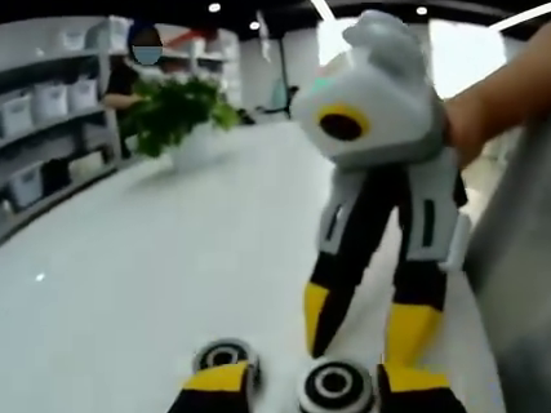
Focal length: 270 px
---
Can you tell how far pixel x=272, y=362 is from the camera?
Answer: 15.6 cm
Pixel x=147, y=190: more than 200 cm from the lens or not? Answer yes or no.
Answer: no
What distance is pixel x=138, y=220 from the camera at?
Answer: 46.0 cm
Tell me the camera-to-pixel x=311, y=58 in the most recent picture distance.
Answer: 473.2 cm
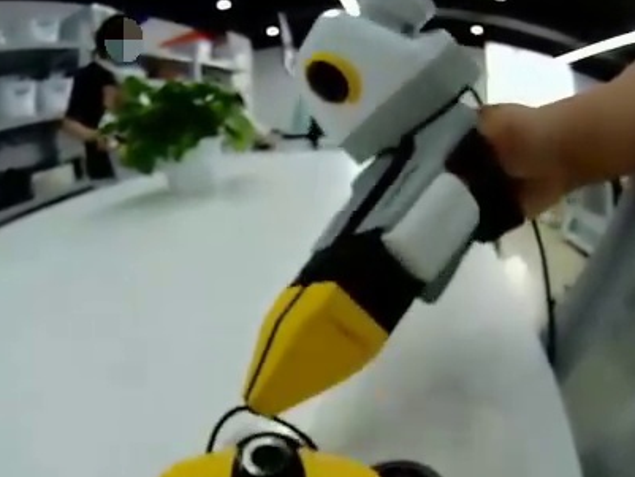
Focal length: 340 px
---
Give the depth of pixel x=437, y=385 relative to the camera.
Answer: 17.5 cm
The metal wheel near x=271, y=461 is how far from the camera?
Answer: 10.7 cm
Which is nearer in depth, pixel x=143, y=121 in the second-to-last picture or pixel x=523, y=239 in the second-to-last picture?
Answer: pixel x=523, y=239 in the second-to-last picture
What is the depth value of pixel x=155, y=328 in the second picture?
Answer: 22.2 cm
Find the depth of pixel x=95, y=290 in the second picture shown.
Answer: 28.2 cm
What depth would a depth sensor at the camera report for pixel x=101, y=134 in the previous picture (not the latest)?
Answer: 242.6 cm
